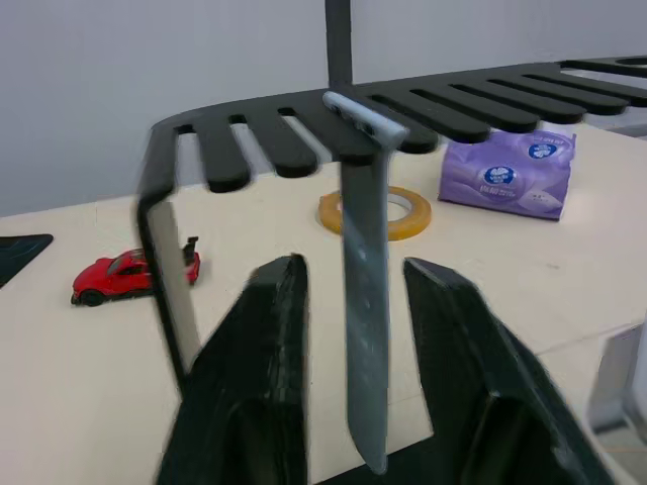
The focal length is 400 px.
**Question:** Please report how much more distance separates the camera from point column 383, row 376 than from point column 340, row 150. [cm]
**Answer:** 3.2 centimeters

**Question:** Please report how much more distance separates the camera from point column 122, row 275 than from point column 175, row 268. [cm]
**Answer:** 24.5 centimeters

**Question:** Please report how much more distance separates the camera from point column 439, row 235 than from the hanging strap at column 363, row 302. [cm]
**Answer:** 28.1 centimeters

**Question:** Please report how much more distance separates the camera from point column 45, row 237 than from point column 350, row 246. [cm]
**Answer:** 33.4 centimeters

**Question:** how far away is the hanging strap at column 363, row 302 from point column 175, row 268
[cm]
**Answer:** 4.5 centimeters

